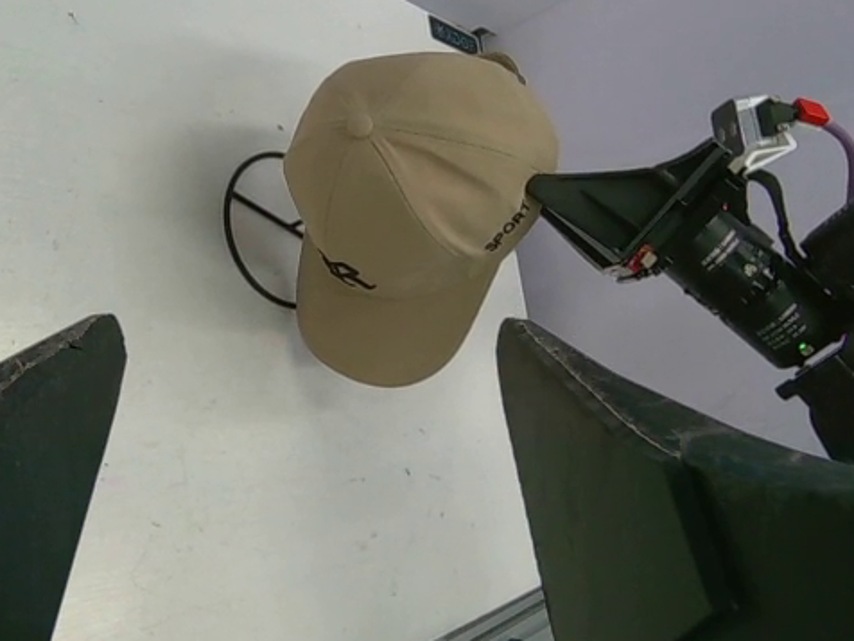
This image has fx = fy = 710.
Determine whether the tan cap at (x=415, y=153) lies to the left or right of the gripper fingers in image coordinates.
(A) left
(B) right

(B) right

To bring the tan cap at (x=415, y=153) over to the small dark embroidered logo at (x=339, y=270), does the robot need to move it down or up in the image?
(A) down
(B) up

(A) down

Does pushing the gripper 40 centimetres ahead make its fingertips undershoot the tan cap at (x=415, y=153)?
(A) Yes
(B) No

(B) No

